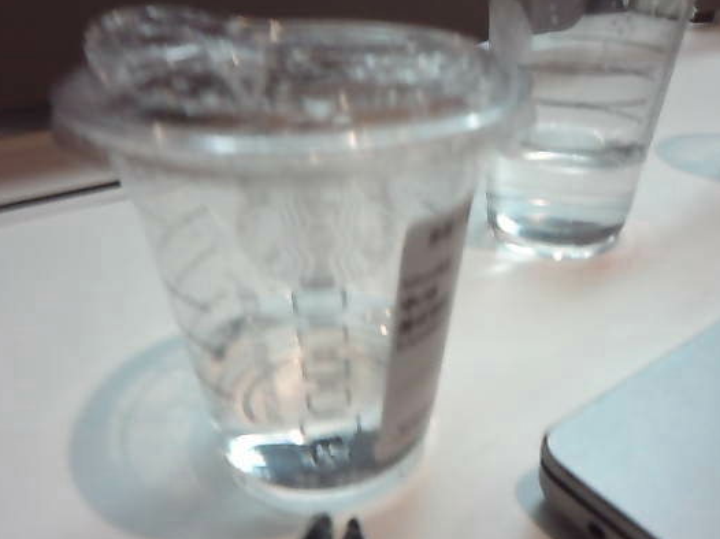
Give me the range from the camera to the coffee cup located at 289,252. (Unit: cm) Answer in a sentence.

The coffee cup located at 289,252 sits 12.1 centimetres from the camera.

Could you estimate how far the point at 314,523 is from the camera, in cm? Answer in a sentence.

The picture puts the point at 314,523 at a depth of 16.0 centimetres.

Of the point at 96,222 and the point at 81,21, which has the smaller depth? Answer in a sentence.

Of the two, the point at 96,222 and the point at 81,21, the one nearest the camera is the point at 96,222.

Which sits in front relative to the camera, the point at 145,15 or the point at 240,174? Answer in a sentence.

Depth-wise, of the point at 145,15 and the point at 240,174, the nearer is the point at 240,174.

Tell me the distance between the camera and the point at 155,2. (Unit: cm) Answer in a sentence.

The distance from the camera to the point at 155,2 comes out to 45.3 centimetres.

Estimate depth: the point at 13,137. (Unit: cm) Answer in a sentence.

In this image, the depth of the point at 13,137 is roughly 45.0 centimetres.

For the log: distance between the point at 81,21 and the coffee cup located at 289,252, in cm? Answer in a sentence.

The distance from the point at 81,21 to the coffee cup located at 289,252 is 39.3 centimetres.

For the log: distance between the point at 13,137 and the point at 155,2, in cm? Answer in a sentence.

The distance separating the point at 13,137 and the point at 155,2 is roughly 13.6 centimetres.

